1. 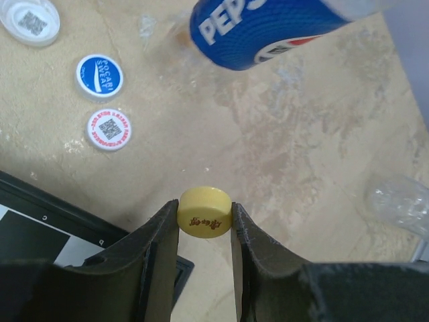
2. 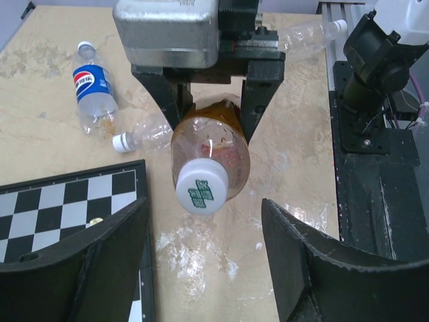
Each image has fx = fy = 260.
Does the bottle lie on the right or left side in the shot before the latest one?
Right

